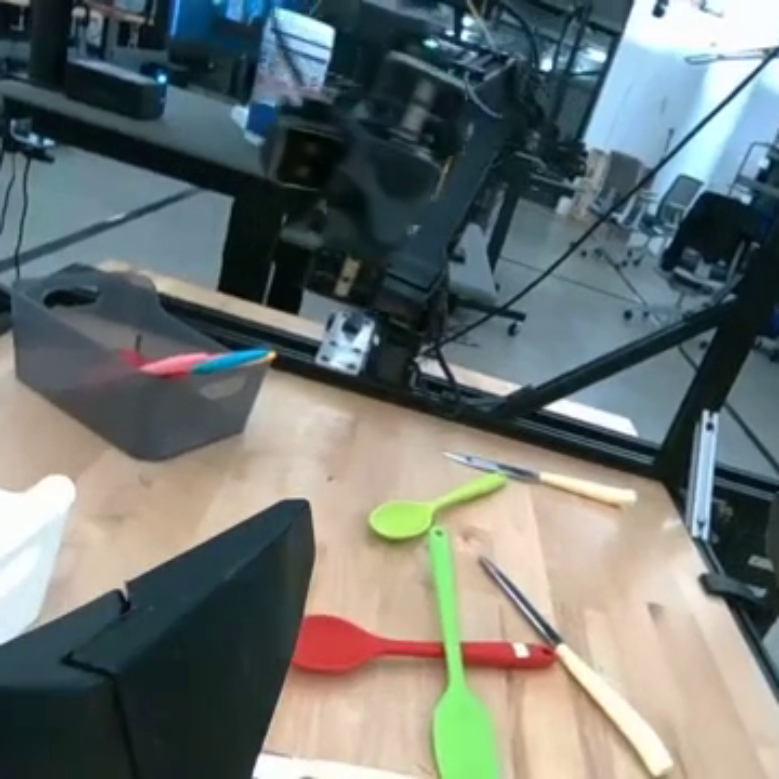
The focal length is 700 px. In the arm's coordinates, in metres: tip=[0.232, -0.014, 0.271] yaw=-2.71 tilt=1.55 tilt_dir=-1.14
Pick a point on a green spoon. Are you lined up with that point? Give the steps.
Green spoon: pixel (461, 728)
Going straight down, the gripper lands: below the picture
Error right in the picture ≈ 0.071 m
Error up in the picture ≈ 0.217 m
Picture right, in the arm's axes = (cos(yaw), sin(yaw)) = (cos(-2.71), sin(-2.71)) = (-0.908, -0.418)
Picture up, in the arm's axes = (-sin(yaw), cos(yaw)) = (0.418, -0.908)
Move = error right × picture right + error up × picture up = 0.071 × (-0.908, -0.418) + 0.217 × (0.418, -0.908) = (0.026, -0.227) m
Goal = tip + move = (0.232, -0.014) + (0.026, -0.227) = (0.258, -0.241) m
Length of the move = √(0.026² + (-0.227)²) = 0.228 m
Lined up (within 0.02 m)? 0.228 ≥ 0.02, so no
